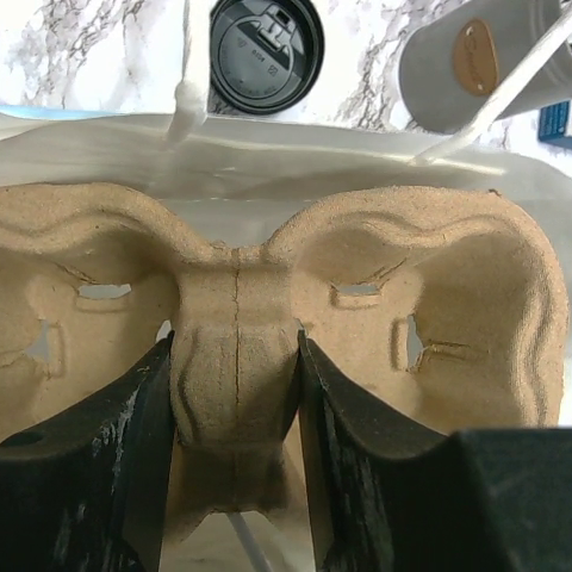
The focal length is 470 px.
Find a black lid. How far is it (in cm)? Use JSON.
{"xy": [268, 42], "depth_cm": 35.3}
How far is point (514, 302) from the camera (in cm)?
14.8
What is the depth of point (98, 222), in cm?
12.4
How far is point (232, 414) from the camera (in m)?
0.122
